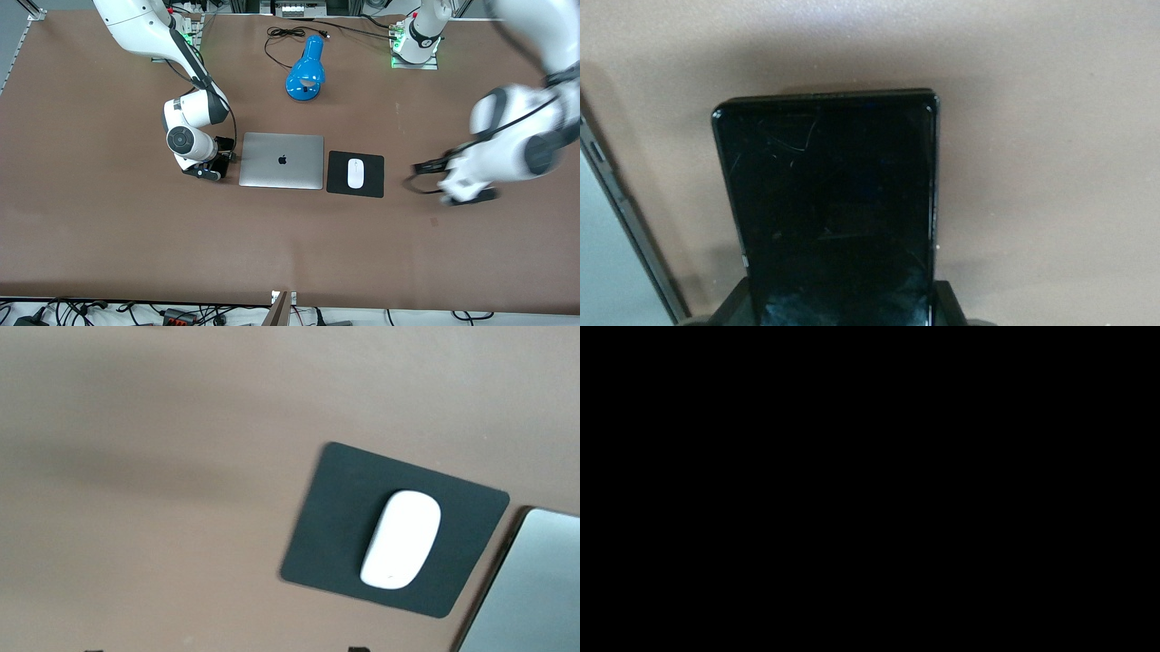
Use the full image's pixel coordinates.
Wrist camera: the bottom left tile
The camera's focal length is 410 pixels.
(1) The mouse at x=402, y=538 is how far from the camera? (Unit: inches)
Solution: The mouse at x=402, y=538 has a depth from the camera of 16.3 inches.
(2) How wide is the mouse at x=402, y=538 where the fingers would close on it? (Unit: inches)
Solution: For the mouse at x=402, y=538, the width is 2.5 inches.
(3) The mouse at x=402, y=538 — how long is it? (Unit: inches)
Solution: Physically, the mouse at x=402, y=538 is about 4.3 inches in length.
